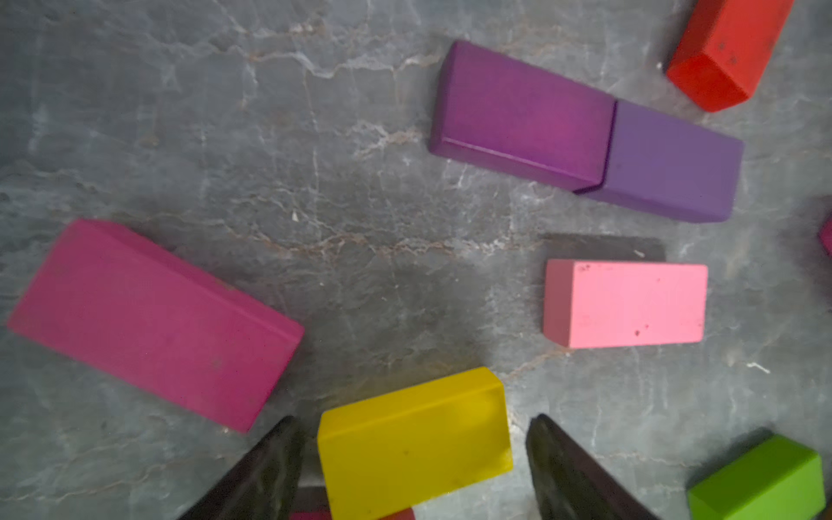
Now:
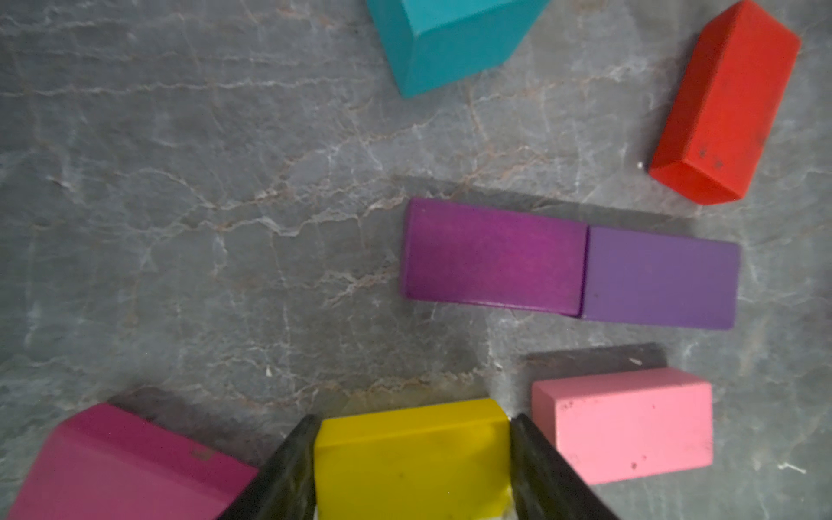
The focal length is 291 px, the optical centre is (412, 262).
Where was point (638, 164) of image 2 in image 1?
[658, 64]
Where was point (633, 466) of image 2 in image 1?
[636, 333]
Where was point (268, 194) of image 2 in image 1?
[303, 28]
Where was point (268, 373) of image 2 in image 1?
[294, 218]
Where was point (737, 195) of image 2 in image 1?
[746, 95]
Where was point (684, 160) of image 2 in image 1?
[705, 50]
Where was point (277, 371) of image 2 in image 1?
[303, 216]
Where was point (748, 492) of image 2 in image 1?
[721, 385]
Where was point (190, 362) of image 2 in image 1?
[214, 195]
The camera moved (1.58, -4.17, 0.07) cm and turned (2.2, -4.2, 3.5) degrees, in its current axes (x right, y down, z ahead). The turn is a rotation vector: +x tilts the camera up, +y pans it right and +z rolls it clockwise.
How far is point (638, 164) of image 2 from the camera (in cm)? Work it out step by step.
Match in image 1: (658, 64)
Lens distortion: small, but non-square pixels can throw off triangulation
Estimated depth ~ 11.3 cm
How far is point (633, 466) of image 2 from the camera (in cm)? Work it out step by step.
Match in image 1: (636, 333)
Lens distortion: small, but non-square pixels can throw off triangulation
Estimated depth ~ 9.8 cm
